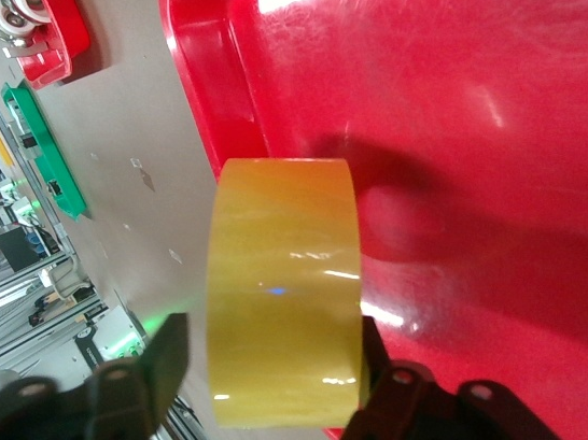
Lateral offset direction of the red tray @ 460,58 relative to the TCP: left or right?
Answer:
Right.
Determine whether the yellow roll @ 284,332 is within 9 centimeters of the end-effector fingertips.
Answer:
Yes.
